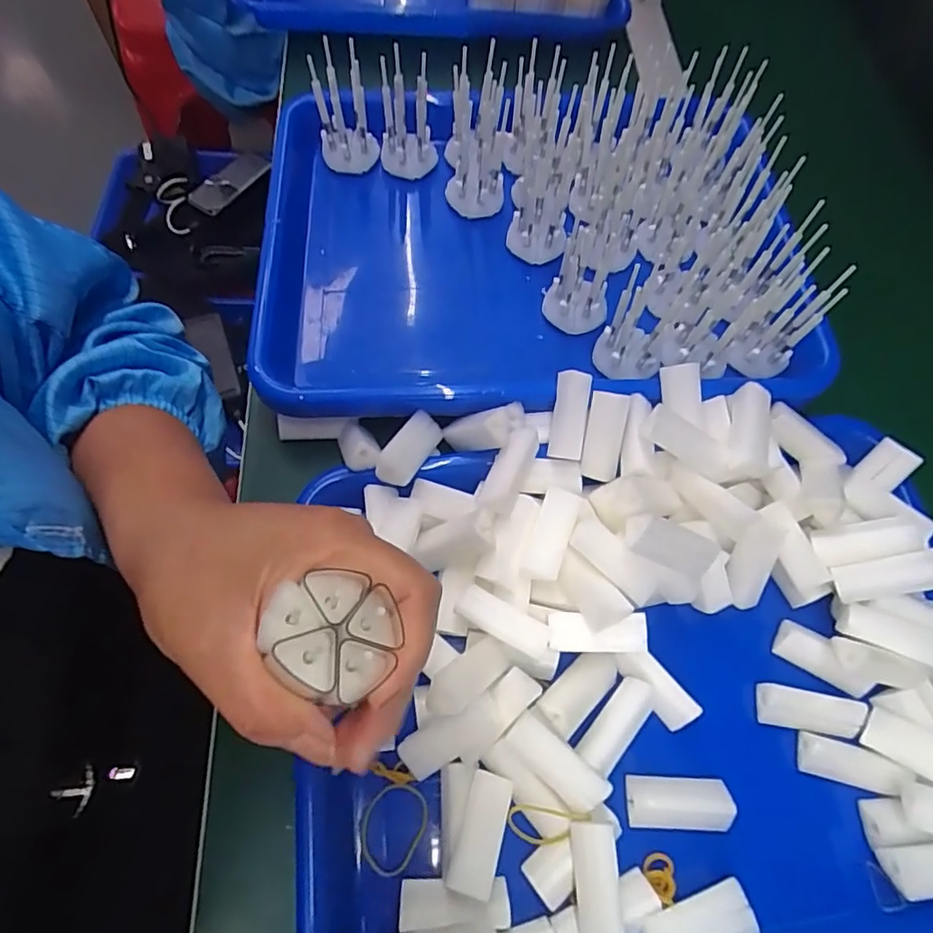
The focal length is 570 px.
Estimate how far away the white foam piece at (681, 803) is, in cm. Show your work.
Opposite edges: (626, 801), (737, 806)
Real size ≈ 5.1 cm
Size in the image = sqrt((737 - 626)^2 + (806 - 801)^2) = 111 px
Distance from the camera = focal length * real size / size in the image = 570 * 5.1 / 111 = 26.2 cm
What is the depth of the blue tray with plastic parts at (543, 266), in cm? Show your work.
Opposite edges: (257, 289), (852, 270)
Real size ≈ 37.0 cm
Size in the image = sqrt((852 - 257)^2 + (289 - 270)^2) = 595 px
Distance from the camera = focal length * real size / size in the image = 570 * 37.0 / 595 = 35.4 cm
